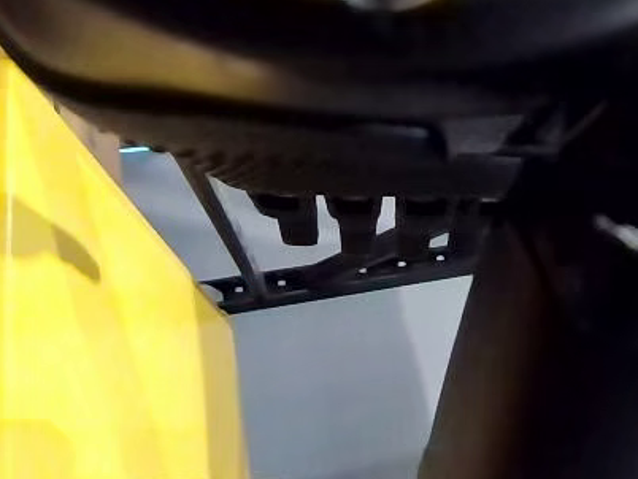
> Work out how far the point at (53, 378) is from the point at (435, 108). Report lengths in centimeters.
21.3 centimeters
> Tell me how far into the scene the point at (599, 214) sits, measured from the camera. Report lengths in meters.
0.045 meters
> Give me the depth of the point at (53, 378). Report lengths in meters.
0.208 meters
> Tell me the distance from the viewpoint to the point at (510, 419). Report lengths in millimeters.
51 millimeters
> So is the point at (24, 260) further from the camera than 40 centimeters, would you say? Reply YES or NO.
NO
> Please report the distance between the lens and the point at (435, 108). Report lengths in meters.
0.050 meters
